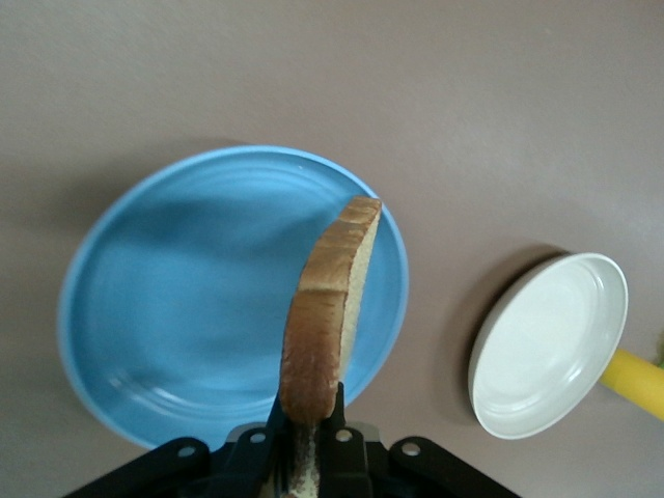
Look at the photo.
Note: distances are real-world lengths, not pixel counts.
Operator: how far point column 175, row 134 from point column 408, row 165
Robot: Straight line: 147 mm.
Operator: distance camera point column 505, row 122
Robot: It's about 293 mm away.
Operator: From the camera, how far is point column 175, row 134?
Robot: Close to 208 mm.
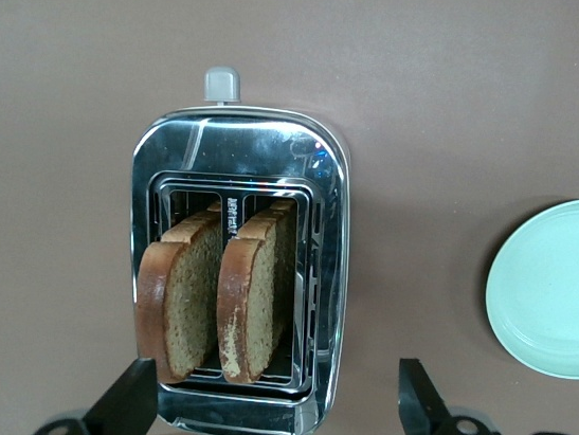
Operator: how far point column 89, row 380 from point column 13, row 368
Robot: Straight line: 107 mm.
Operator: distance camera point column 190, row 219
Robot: It's about 295 mm away.
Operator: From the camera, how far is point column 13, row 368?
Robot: Close to 561 mm.
